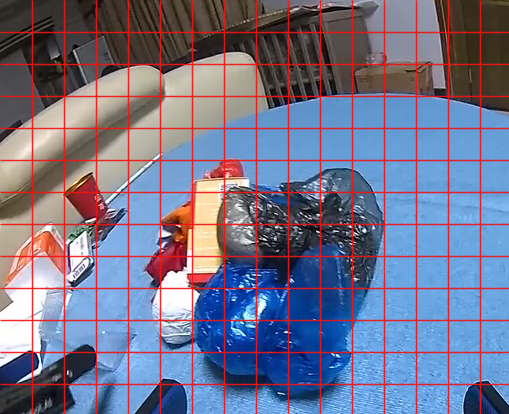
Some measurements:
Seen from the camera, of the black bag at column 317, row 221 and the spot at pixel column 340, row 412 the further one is the black bag at column 317, row 221.
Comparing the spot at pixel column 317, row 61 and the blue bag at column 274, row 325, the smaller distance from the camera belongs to the blue bag at column 274, row 325.
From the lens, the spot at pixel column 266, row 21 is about 196.3 cm away.
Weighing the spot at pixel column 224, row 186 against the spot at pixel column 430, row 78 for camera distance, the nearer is the spot at pixel column 224, row 186.
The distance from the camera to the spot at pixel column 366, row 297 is 22.1 cm.
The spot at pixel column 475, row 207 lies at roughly 26.2 cm from the camera.
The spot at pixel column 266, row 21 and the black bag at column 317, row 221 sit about 213.5 cm from each other.
